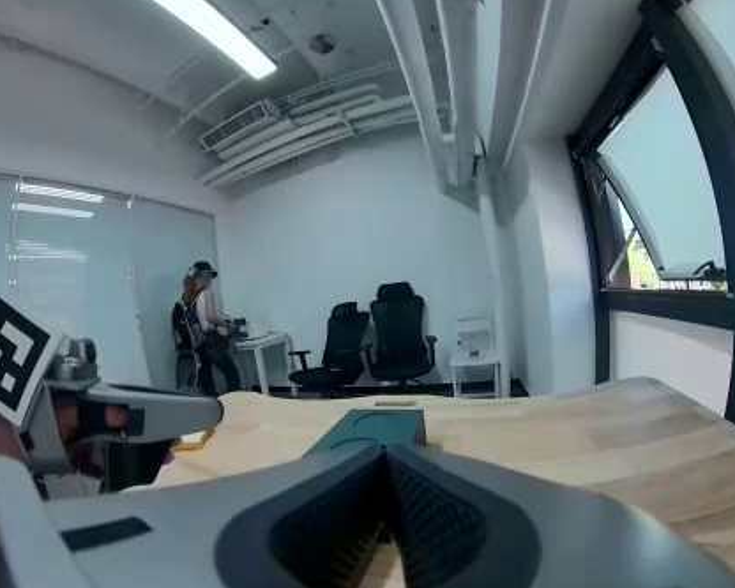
- is the camera less than 0.5 m away from the point at [601, 115]
Return a boolean.
= false
- Tell me the distance from the viewpoint to the point at [234, 207]. (in m) Number only.
= 3.30
- Could you work out the distance between the point at [158, 218] and the point at [234, 207]? (in m) Number only.
= 1.02
- Identify the one closer to the camera: the point at [271, 304] or the point at [444, 203].
= point at [444, 203]
